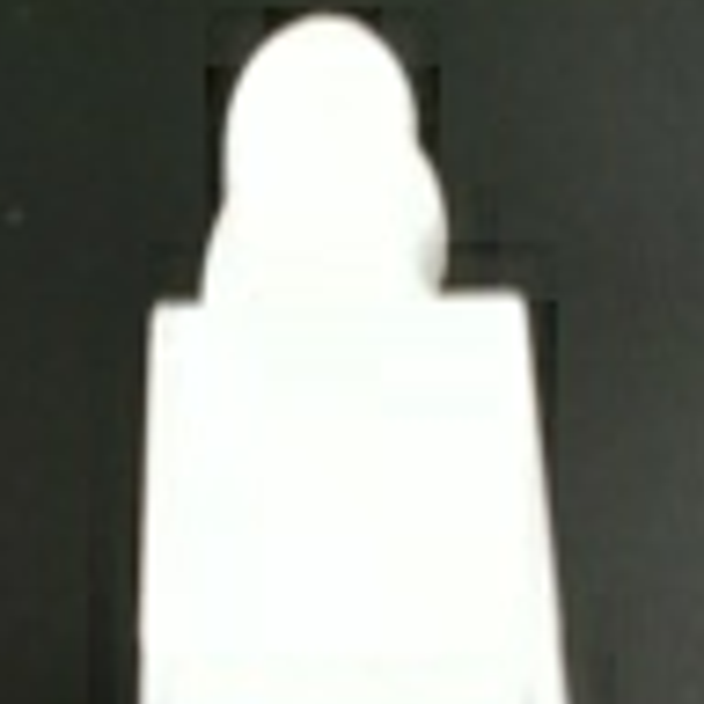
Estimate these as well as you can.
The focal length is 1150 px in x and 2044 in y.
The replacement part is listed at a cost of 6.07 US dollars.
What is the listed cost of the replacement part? The replacement part is listed at 6.07 US dollars.
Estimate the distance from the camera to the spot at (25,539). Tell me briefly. The spot at (25,539) sits 121 millimetres from the camera.
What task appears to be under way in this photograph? Unclear; no distinct task is visible
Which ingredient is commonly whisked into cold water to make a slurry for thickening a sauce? Cornstarch
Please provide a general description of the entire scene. A bright white, overexposed shape stands out against a dark, nearly black background. Its lower part is broad with straight sides, while a narrower, rounded form rises above it. Very little surface detail can be discerned.
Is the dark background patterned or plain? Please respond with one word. Plain
